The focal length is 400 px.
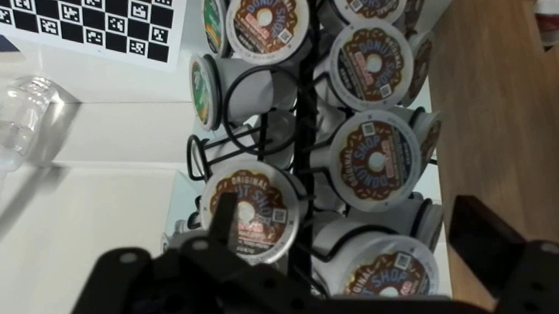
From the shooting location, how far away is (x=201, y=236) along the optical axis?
11.7cm

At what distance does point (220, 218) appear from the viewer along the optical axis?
0.431ft

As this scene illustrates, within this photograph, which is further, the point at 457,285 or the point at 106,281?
the point at 457,285

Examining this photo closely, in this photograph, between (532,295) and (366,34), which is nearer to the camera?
(532,295)

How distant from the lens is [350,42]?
0.691 ft

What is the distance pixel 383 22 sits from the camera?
21.5 cm

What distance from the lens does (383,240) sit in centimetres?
16.5

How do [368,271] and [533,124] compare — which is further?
[533,124]

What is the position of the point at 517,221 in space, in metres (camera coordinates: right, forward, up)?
(0.161, 0.273, -0.044)

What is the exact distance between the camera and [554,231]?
0.789 ft

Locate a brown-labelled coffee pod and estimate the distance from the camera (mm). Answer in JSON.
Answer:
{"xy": [267, 224], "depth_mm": 181}

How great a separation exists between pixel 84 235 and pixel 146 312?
513mm

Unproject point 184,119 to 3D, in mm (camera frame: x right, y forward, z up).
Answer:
(-141, 584, 56)

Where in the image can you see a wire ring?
(227,100)

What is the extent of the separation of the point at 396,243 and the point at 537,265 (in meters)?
0.066

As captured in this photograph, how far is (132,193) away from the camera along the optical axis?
1.867 ft

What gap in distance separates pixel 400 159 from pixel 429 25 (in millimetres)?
294

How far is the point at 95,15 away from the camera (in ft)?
1.202

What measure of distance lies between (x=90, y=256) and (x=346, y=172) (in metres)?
0.477
